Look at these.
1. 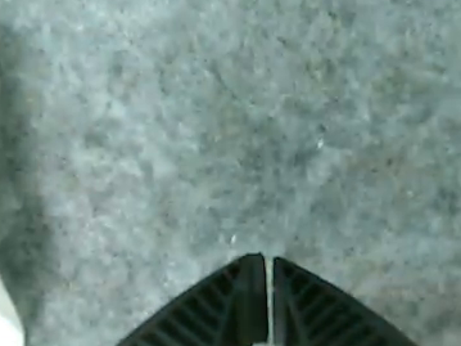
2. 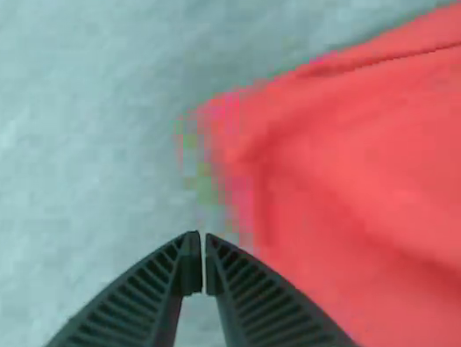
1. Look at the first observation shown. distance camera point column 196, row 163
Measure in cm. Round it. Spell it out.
Thirteen centimetres.
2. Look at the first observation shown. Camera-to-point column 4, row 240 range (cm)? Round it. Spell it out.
Fourteen centimetres.
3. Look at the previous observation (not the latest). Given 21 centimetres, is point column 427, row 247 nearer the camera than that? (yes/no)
Yes.
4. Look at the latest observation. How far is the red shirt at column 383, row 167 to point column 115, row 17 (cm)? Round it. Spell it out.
Fifteen centimetres.
